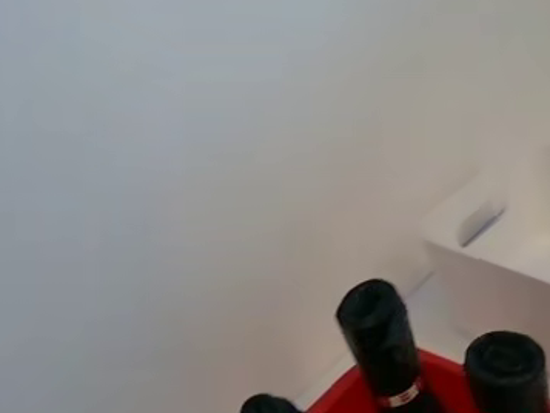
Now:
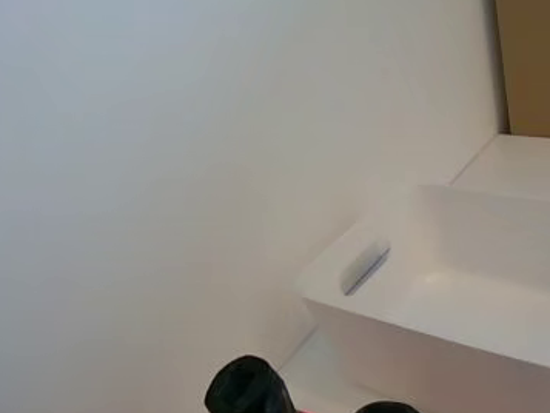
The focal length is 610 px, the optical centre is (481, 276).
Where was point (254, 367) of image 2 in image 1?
[382, 290]
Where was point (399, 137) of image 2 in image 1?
[524, 100]
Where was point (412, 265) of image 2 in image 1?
[527, 225]
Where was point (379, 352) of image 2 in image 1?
[493, 299]
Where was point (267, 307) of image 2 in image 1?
[387, 250]
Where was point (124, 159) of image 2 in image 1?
[278, 91]
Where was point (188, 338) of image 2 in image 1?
[316, 268]
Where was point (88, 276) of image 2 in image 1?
[238, 196]
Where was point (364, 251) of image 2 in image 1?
[483, 205]
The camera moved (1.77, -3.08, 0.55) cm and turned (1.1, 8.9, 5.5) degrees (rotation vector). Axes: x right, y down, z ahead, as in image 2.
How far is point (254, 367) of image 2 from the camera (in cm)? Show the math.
Same point in image 1: (382, 290)
Lens distortion: small
Without the rotation = (382, 290) rotated by (-1.1, -8.9, -5.5) degrees = (284, 317)
Parallax in y = 317 - 367 = -50 px
Pixels from centre = 317 - 276 = 41 px
Depth = (focal length * move down - pixels from centre * move ahead) / parallax = (610 * (-3.08) - 41 * 0.55) / (-50) = (-1878.8 - 22.55) / (-50) = -1901.35 / (-50) = 38.0 cm
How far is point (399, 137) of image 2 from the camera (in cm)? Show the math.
Same point in image 1: (524, 100)
Lens distortion: small
Without the rotation = (524, 100) rotated by (-1.1, -8.9, -5.5) degrees = (413, 113)
Parallax in y = 113 - 137 = -24 px
Pixels from centre = 113 - 276 = -163 px
Depth = (focal length * move down - pixels from centre * move ahead) / parallax = (610 * (-3.08) - (-163) * 0.55) / (-24) = (-1878.8 - (-89.65)) / (-24) = -1789.15 / (-24) = 74.5 cm
